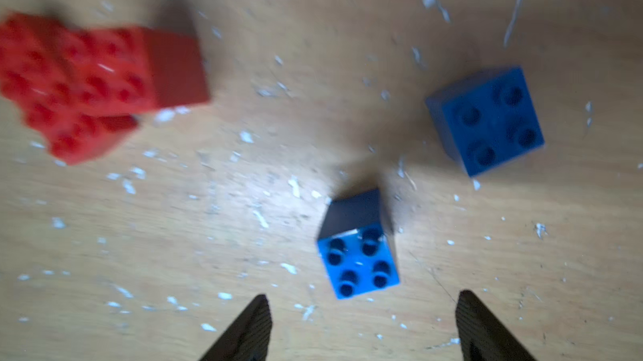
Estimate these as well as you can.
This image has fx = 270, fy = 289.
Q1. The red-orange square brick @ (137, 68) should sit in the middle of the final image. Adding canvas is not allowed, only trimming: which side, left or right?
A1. right

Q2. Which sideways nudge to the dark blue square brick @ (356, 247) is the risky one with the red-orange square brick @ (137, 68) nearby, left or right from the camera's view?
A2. left

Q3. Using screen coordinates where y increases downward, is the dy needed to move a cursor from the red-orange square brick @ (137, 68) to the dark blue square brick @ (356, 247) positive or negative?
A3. positive

